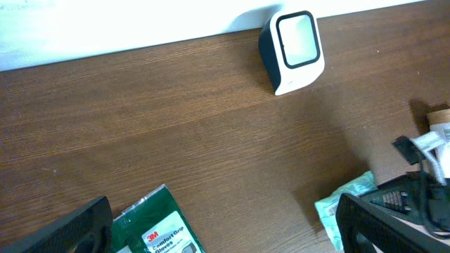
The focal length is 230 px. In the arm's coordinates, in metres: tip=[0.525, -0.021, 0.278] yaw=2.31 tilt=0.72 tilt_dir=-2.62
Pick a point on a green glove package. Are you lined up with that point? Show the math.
Green glove package: pixel (361, 185)
Where the gripper would land if lowered straight down: (192, 188)
Error right in the picture ≈ 0.289 m
Error up in the picture ≈ 0.006 m
Picture right, in the arm's axes = (cos(yaw), sin(yaw)) = (cos(2.31), sin(2.31)) = (-0.674, 0.739)
Picture up, in the arm's axes = (-sin(yaw), cos(yaw)) = (-0.739, -0.674)
Move = error right × picture right + error up × picture up = 0.289 × (-0.674, 0.739) + 0.006 × (-0.739, -0.674) = (-0.199, 0.210) m
Target = tip + move = (0.525, -0.021) + (-0.199, 0.210) = (0.326, 0.189) m
Distance to move = √((-0.199)² + 0.210²) = 0.289 m
Lined up (within 0.02 m)? 0.289 ≥ 0.02, so no
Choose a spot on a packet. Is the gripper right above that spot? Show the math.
Packet: pixel (150, 230)
Where the gripper would land if lowered straight down: (192, 188)
Error right in the picture ≈ -0.059 m
Error up in the picture ≈ -0.061 m
Picture right, in the arm's axes = (cos(yaw), sin(yaw)) = (cos(2.31), sin(2.31)) = (-0.674, 0.739)
Picture up, in the arm's axes = (-sin(yaw), cos(yaw)) = (-0.739, -0.674)
Move = error right × picture right + error up × picture up = -0.059 × (-0.674, 0.739) + (-0.061) × (-0.739, -0.674) = (0.085, -0.002) m
Target = tip + move = (0.525, -0.021) + (0.085, -0.002) = (0.610, -0.023) m
Distance to move = √(0.085² + (-0.002)²) = 0.085 m
Lined up (within 0.02 m)? 0.085 ≥ 0.02, so no
